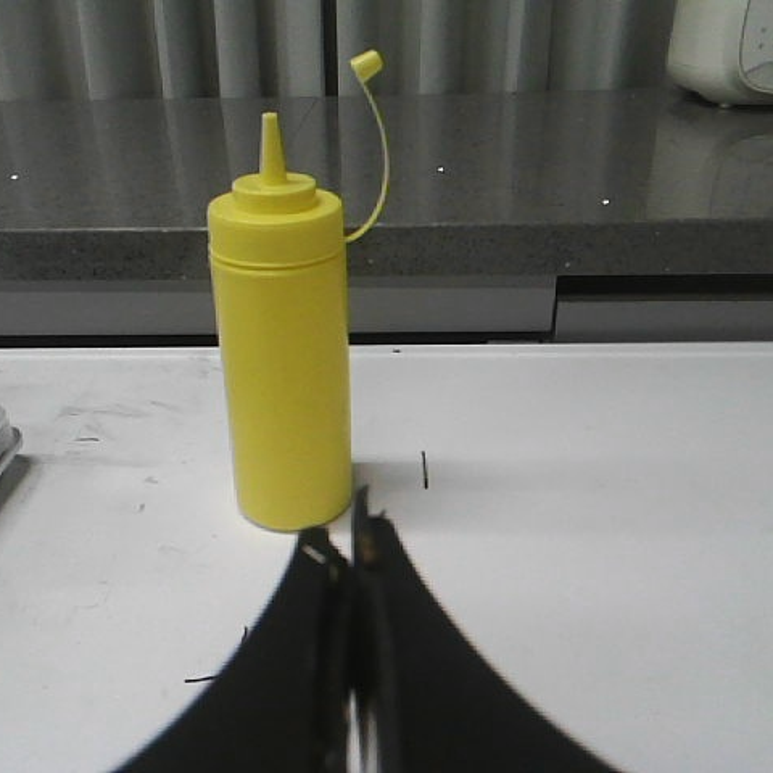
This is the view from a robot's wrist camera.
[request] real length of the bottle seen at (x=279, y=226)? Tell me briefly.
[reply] 7.9 in end to end.
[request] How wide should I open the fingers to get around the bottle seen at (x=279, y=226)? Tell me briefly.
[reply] Approximately 2.3 in.
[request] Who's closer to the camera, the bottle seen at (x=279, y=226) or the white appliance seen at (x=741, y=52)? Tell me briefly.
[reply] The bottle, by the look of it.
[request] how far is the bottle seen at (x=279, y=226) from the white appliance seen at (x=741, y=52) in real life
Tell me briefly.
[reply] Around 28.7 in.
